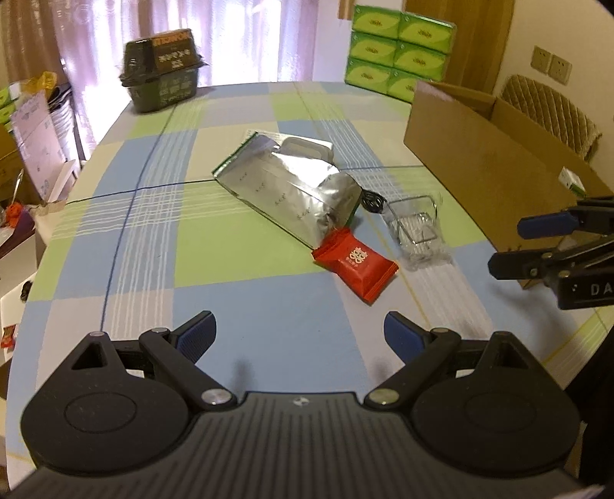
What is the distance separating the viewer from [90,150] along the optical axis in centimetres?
130.6

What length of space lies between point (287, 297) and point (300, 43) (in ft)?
5.072

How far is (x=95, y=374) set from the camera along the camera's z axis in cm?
5.6

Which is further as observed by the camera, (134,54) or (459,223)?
(134,54)

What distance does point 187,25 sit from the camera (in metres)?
1.055

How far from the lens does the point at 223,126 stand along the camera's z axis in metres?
0.475

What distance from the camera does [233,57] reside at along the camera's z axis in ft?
4.182

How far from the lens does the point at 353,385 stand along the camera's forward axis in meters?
0.191

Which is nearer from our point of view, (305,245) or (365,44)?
(305,245)

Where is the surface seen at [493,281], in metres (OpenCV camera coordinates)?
(0.218, 0.041, 0.268)

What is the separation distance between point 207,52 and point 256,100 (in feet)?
3.415

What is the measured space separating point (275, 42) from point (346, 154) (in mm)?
1278

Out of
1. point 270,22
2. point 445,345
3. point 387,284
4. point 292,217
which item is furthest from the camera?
point 270,22

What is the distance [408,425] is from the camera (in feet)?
0.162

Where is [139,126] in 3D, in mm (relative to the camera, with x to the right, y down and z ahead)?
(-324, -236, 472)

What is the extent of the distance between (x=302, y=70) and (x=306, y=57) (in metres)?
0.083

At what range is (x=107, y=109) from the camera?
1.181 m

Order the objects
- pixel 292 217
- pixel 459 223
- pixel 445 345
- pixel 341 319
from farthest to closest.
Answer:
pixel 459 223 > pixel 292 217 > pixel 341 319 > pixel 445 345

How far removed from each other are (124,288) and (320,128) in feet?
1.351

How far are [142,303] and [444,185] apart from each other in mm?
420

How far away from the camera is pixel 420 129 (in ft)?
1.362

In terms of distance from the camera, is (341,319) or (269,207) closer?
(341,319)

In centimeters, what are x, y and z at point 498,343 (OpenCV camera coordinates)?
(6.6, 3.3, 7.5)
